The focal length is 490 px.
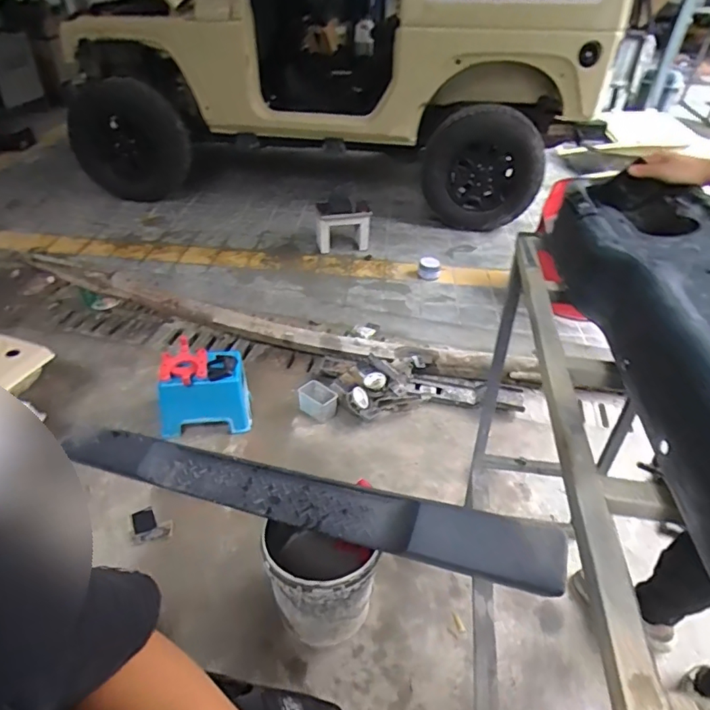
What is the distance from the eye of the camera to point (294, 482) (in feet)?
4.260

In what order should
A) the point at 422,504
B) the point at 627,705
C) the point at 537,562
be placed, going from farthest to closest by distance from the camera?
the point at 422,504 > the point at 537,562 > the point at 627,705

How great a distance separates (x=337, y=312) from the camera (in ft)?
8.239

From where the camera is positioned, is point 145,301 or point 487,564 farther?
point 145,301

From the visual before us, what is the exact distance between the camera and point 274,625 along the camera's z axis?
1392 millimetres

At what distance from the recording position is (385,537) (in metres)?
1.169

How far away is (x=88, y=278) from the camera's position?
101.91 inches

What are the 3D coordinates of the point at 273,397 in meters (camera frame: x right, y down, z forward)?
(-0.357, 0.188, 2.159)

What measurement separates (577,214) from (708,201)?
0.190 m

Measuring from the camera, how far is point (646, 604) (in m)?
1.266

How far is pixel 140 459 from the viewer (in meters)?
1.333

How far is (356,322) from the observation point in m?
2.526

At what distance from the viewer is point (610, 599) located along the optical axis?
458mm

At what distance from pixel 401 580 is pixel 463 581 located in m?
0.184

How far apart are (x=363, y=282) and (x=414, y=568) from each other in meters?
1.557

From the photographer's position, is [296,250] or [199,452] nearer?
[199,452]

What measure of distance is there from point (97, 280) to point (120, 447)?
60.66 inches

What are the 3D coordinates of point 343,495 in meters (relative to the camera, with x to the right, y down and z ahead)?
(-0.029, 0.361, 1.269)

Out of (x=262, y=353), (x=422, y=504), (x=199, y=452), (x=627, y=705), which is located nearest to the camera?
(x=627, y=705)

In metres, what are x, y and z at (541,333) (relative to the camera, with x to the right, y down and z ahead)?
(0.292, -0.034, 0.772)

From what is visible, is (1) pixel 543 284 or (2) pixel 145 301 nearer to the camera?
(1) pixel 543 284

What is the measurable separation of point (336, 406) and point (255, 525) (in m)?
0.607

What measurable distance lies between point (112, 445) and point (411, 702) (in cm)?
103.0
